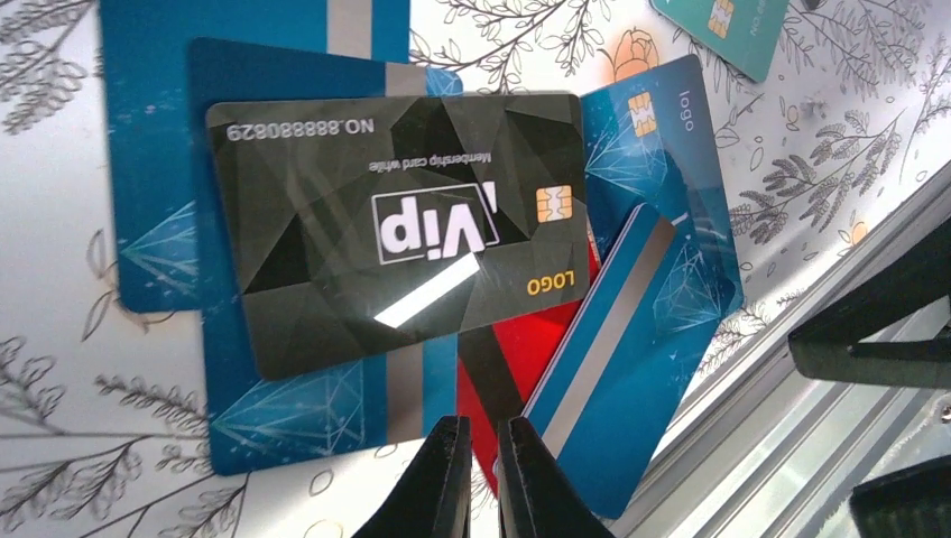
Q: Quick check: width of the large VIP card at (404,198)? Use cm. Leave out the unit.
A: 5.4
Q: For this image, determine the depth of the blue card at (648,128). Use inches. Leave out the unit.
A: 5.4
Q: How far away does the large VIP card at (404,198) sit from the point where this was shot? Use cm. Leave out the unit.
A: 10.6
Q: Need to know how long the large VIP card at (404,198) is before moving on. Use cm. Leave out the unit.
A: 8.5
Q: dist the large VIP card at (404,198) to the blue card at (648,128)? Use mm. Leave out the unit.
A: 76
